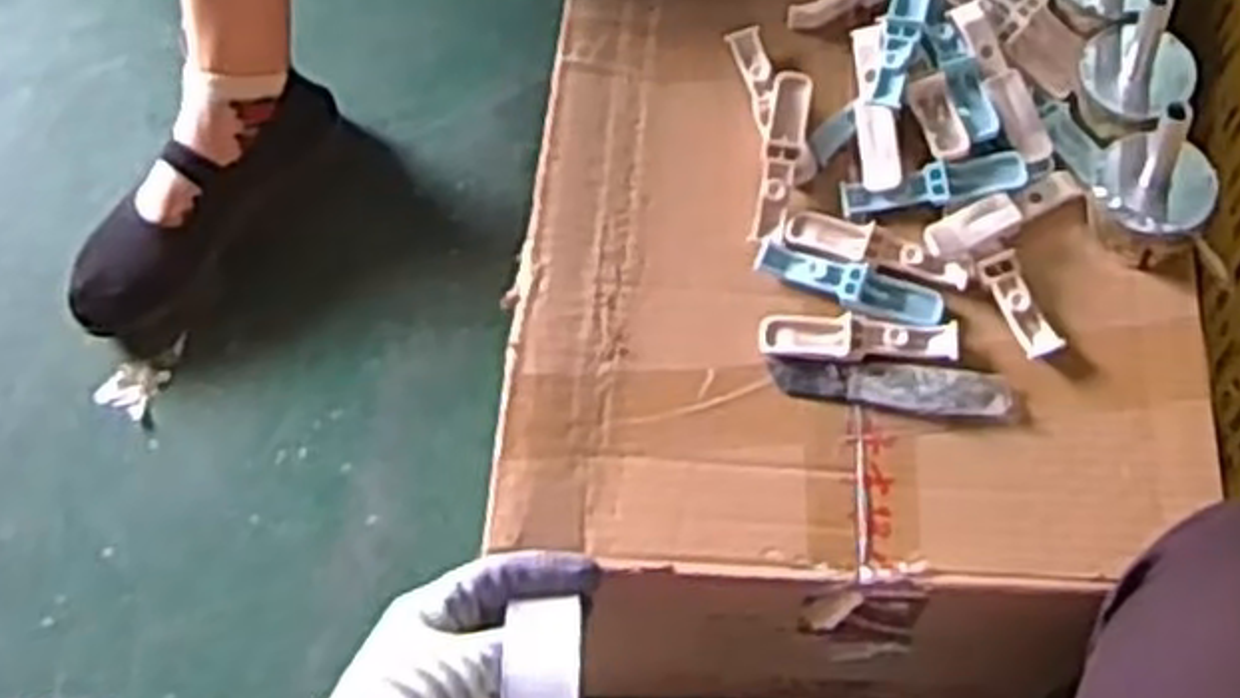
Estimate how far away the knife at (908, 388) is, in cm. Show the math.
Opposite edges: (774, 382), (1016, 401)
True size across the line of sight ~ 12.1 cm
Size in pixels = sqrt((1016 - 774)**2 + (401 - 382)**2) = 243 px
Focal length ~ 1360 px
Distance = focal length * true size / size in pixels = 1360 * 12.1 / 243 = 67.7 cm
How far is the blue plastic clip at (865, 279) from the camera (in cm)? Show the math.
Opposite edges: (756, 261), (951, 317)
True size across the line of sight ~ 10.5 cm
Size in pixels = sqrt((951 - 756)**2 + (317 - 261)**2) = 203 px
Distance = focal length * true size / size in pixels = 1360 * 10.5 / 203 = 70.3 cm
